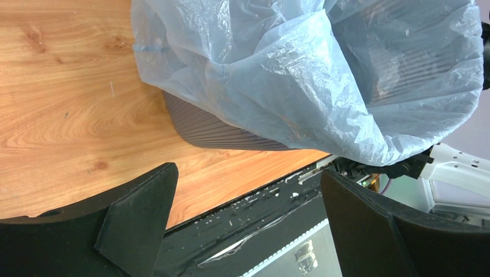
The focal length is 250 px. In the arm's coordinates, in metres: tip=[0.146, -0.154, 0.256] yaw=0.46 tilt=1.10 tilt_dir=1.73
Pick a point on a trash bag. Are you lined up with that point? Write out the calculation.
Trash bag: pixel (383, 75)
Spot straight below the gripper: (162, 173)
Gap right in the picture ≈ 0.192 m
Gap up in the picture ≈ 0.117 m
Picture right, in the arm's axes = (cos(yaw), sin(yaw)) = (cos(0.46), sin(0.46)) = (0.896, 0.444)
Picture up, in the arm's axes = (-sin(yaw), cos(yaw)) = (-0.444, 0.896)
Move = gap right × picture right + gap up × picture up = 0.192 × (0.896, 0.444) + 0.117 × (-0.444, 0.896) = (0.120, 0.190) m
New position = tip + move = (0.146, -0.154) + (0.120, 0.190) = (0.266, 0.036) m
Distance to move = √(0.120² + 0.190²) = 0.225 m
Lined up (within 0.02 m)? 0.225 ≥ 0.02, so no
